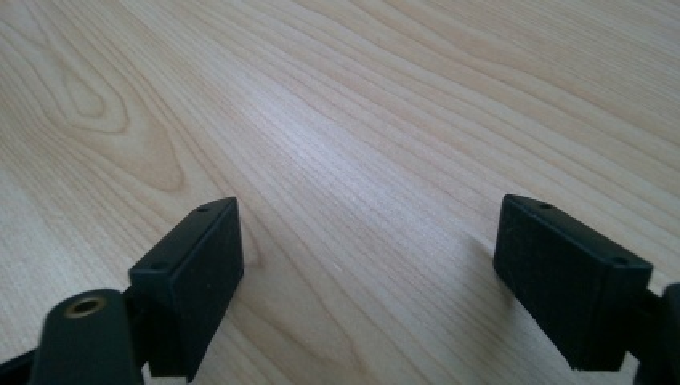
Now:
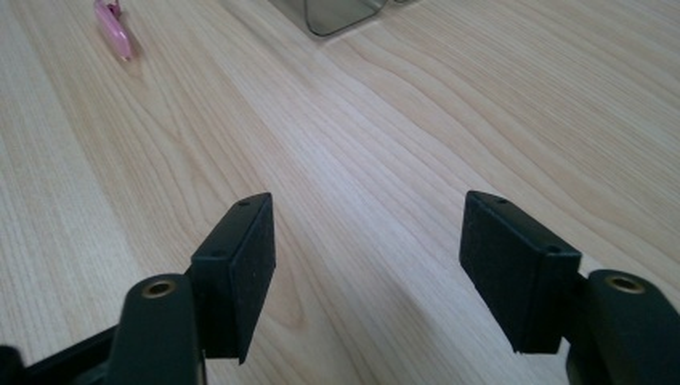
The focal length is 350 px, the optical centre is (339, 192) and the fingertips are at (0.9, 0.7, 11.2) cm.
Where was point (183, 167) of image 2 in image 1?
[53, 69]
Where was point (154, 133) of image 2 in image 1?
[18, 44]
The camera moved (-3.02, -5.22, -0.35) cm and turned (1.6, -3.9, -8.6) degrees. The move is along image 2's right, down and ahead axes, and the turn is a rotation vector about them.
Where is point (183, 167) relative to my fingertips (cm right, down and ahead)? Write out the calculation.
Match in image 1: (53, 69)
Lens distortion: small
Corrected for the turn = (53, 69) rotated by (-1.6, 3.9, 8.6) degrees = (112, 48)
Disparity in y = 48 − 167 = -119 px
Pixels from centre = 48 − 192 = -144 px
Depth = (focal length × move down − pixels from centre × move ahead) ÷ disparity = (350 × (-5.22) − (-144) × (-0.35)) ÷ (-119) = (-1827 − 50.4) ÷ (-119) = -1877.4 ÷ (-119) = 15.8 cm
Right of the camera = (x − centre x) × depth ÷ focal length = (183 − 339) × 15.8 ÷ 350 = -7.0 cm
Down from the camera = (y − centre y) × depth ÷ focal length = (167 − 192) × 15.8 ÷ 350 = -1.1 cm
Offset = (right, down, depth) − fingertips = (-7.0, -1.1, 15.8) − (0.9, 0.7, 11.2) = (-7.9, -1.8, 4.6) cm
Would closing now pinch that exact spot? no
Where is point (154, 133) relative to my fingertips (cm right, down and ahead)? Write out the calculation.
Match in image 1: (18, 44)
Lens distortion: small
Corrected for the turn = (18, 44) rotated by (-1.6, 3.9, 8.6) degrees = (86, 22)
Disparity in y = 22 − 133 = -111 px
Pixels from centre = 22 − 192 = -170 px
Depth = (focal length × move down − pixels from centre × move ahead) ÷ disparity = (350 × (-5.22) − (-170) × (-0.35)) ÷ (-111) = (-1827 − 59.5) ÷ (-111) = -1886.5 ÷ (-111) = 17.0 cm
Right of the camera = (x − centre x) × depth ÷ focal length = (154 − 339) × 17.0 ÷ 350 = -9.0 cm
Down from the camera = (y − centre y) × depth ÷ focal length = (133 − 192) × 17.0 ÷ 350 = -2.9 cm
Offset = (right, down, depth) − fingertips = (-9.0, -2.9, 17.0) − (0.9, 0.7, 11.2) = (-9.9, -3.6, 5.8) cm
Would closing now pinch that exact spot? no
